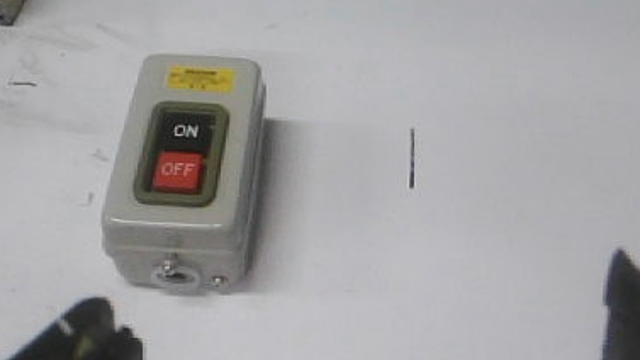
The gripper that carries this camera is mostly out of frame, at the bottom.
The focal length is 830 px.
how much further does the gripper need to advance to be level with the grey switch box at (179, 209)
8.0 inches
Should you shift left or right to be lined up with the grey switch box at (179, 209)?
Left
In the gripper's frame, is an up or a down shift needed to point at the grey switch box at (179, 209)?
Down
